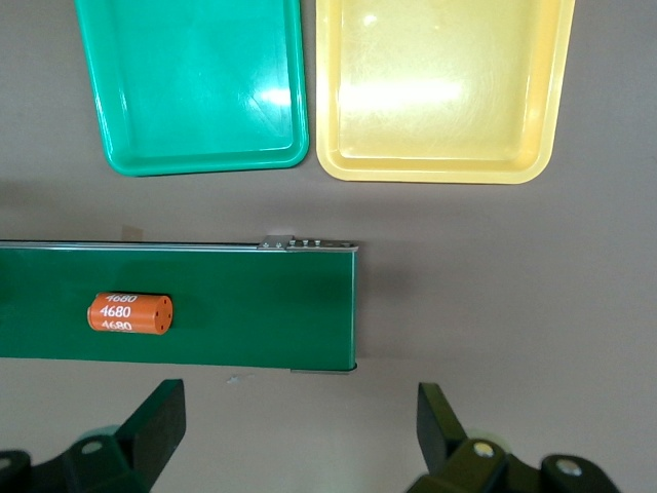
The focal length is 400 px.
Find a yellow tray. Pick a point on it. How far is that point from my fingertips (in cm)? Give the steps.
Where the fingertips would meet: pixel (305, 392), depth ≈ 16.4 cm
Yellow tray: pixel (438, 89), depth ≈ 45.8 cm
Forward = object depth - fingertip depth = 45.8 - 16.4 = 29.4 cm
Right of the fingertips ≈ 13.5 cm
Down from the fingertips ≈ -24.3 cm
Distance = √(forward² + right² + down²) = √(29.4² + 13.5² + (-24.3)²) = 40.5 cm
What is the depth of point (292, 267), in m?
0.457
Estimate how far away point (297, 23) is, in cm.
43.5
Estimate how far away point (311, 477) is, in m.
0.617
